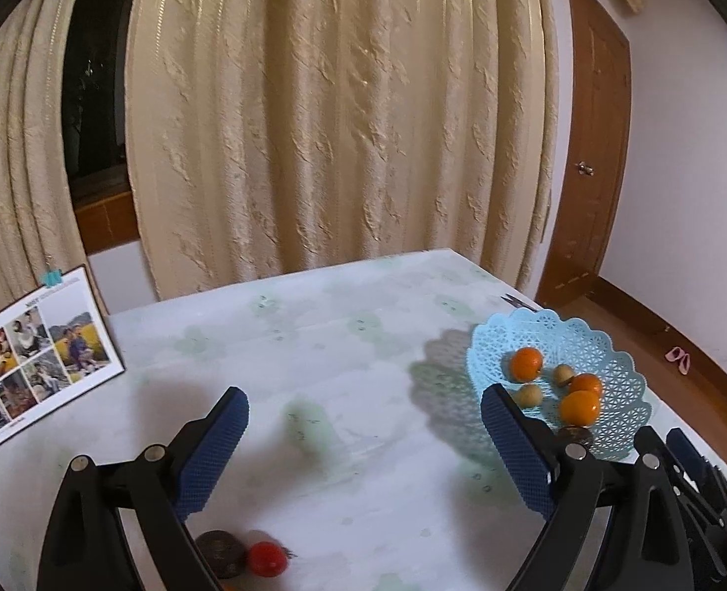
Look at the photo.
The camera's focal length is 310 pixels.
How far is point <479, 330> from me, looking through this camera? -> 29.3 cm.
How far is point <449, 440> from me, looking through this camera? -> 24.2 cm.
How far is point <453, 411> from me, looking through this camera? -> 27.0 cm.
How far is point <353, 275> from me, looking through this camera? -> 48.3 cm.
